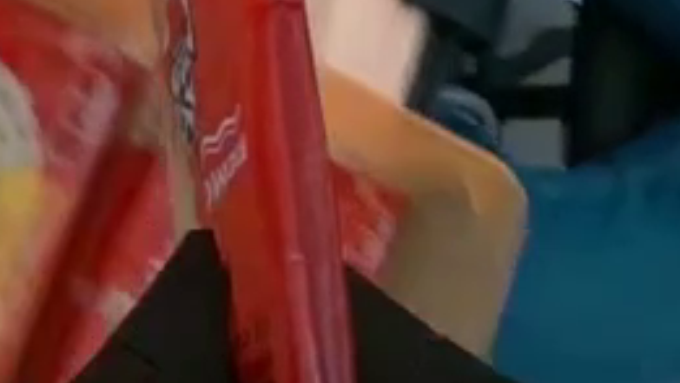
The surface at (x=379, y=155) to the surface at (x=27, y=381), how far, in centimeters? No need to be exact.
The surface at (x=27, y=381) lies at a distance from the surface at (x=379, y=155) of about 14 cm.
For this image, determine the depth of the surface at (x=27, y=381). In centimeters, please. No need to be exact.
The surface at (x=27, y=381) is at a depth of 25 cm.
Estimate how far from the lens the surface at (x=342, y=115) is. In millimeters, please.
Looking through the camera, the surface at (x=342, y=115) is about 281 mm away.
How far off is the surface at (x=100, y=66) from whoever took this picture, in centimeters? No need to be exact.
The surface at (x=100, y=66) sits 26 cm from the camera.
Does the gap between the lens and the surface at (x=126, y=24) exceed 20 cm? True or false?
True.
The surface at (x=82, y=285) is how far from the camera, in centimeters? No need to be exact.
Measured from the camera, the surface at (x=82, y=285) is 25 cm away.
